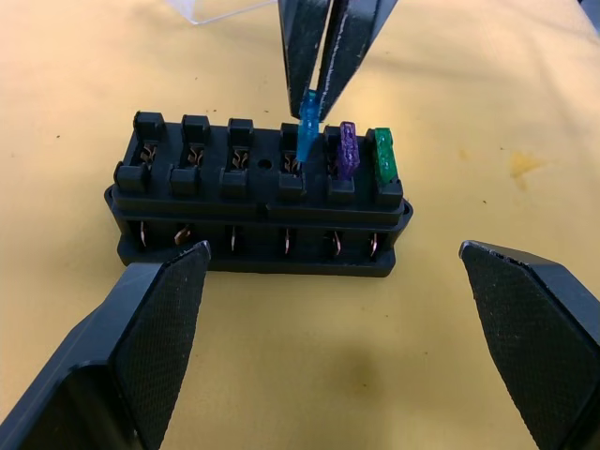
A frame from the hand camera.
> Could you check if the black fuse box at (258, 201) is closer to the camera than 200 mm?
Yes.
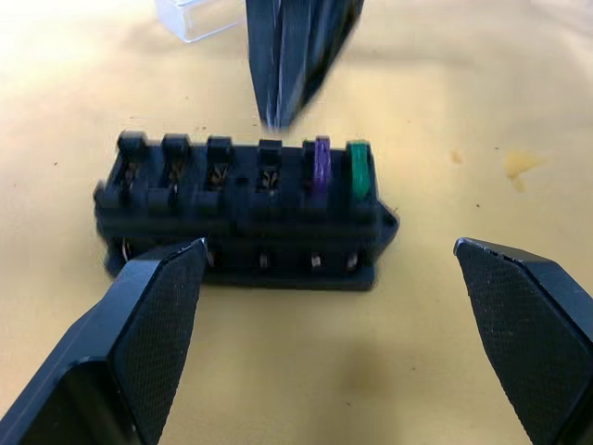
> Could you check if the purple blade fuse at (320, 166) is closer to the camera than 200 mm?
Yes.
